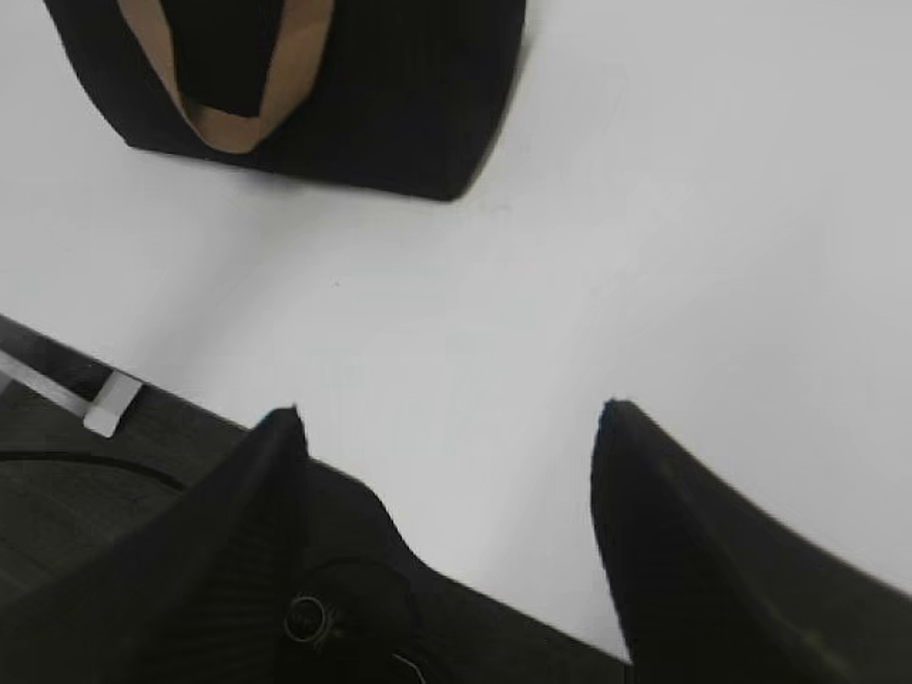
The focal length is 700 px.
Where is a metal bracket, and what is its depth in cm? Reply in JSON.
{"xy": [100, 406], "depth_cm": 132.4}
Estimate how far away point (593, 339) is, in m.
0.382
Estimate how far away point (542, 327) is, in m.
0.389
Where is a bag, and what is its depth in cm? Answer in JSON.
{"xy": [356, 100], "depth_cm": 38.5}
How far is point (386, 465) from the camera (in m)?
0.364
